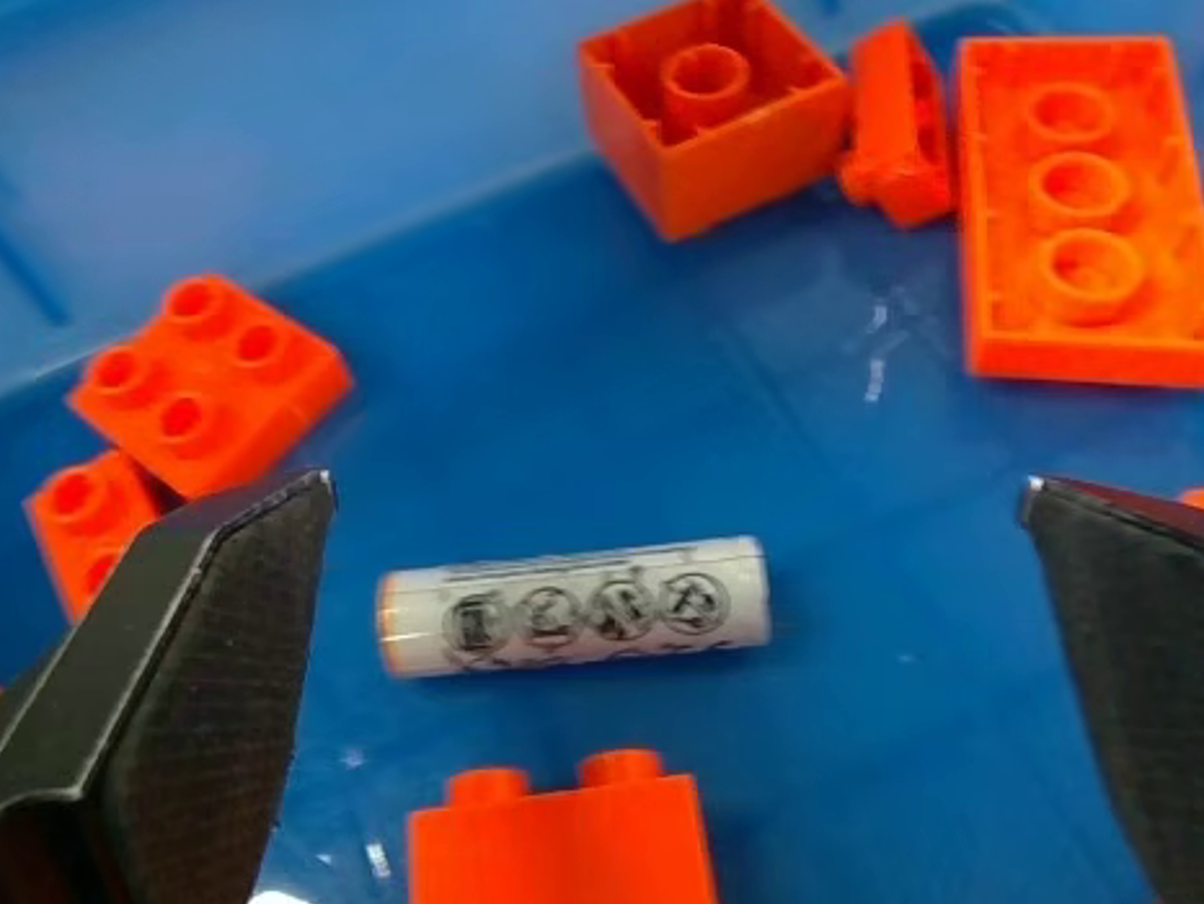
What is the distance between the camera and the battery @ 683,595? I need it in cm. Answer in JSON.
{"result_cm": 12.7}

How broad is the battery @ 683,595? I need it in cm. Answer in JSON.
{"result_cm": 1.3}

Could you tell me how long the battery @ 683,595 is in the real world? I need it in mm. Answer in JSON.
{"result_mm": 49}

